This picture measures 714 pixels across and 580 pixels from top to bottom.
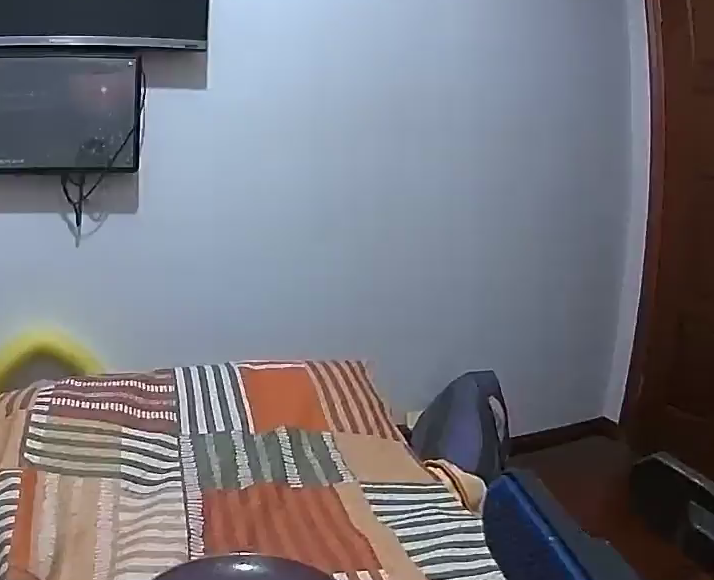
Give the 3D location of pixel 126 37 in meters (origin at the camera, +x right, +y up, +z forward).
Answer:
(-0.531, 0.615, 1.315)

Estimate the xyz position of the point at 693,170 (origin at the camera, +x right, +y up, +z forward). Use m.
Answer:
(1.286, 0.436, 2.037)

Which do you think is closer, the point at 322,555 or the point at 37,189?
the point at 322,555

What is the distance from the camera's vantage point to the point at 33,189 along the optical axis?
1.340 meters

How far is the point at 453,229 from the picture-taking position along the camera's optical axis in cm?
192.1

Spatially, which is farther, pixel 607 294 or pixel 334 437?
pixel 607 294

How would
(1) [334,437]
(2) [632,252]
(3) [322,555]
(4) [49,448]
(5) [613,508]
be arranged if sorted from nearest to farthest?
(3) [322,555] → (4) [49,448] → (1) [334,437] → (5) [613,508] → (2) [632,252]

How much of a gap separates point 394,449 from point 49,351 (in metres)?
0.979

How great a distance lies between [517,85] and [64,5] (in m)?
1.424

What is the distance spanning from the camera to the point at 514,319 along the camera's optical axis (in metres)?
2.108

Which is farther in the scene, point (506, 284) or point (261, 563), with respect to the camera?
point (506, 284)

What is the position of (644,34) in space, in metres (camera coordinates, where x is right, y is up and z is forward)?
(1.205, 1.001, 2.141)

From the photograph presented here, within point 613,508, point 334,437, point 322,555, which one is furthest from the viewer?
point 613,508

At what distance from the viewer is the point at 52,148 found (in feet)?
4.181

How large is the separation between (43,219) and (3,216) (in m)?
0.103

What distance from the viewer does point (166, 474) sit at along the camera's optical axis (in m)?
0.696

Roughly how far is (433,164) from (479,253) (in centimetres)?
33.7

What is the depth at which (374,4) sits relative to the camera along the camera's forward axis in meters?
1.672

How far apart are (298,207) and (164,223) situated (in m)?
0.370

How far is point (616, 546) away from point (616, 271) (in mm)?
1110

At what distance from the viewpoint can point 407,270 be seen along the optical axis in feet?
6.122

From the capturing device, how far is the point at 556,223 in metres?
2.132

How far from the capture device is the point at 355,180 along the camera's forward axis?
68.28 inches
